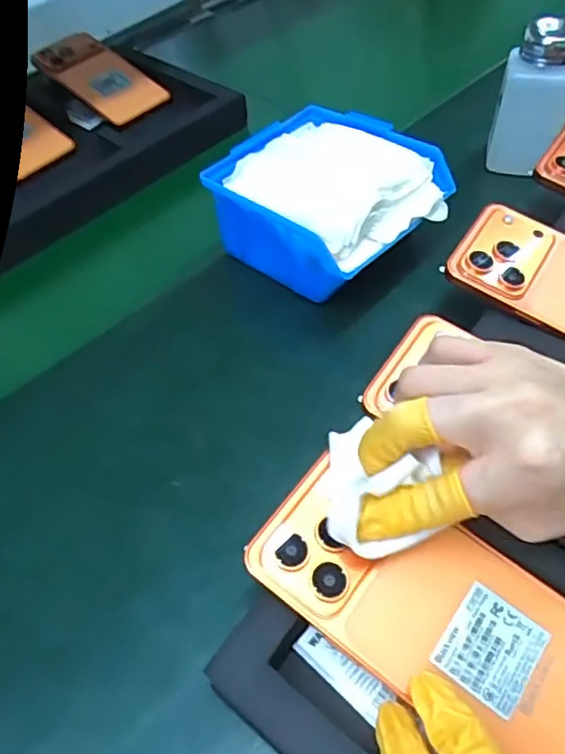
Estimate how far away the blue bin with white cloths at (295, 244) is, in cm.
42.3
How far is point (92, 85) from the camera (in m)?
0.615
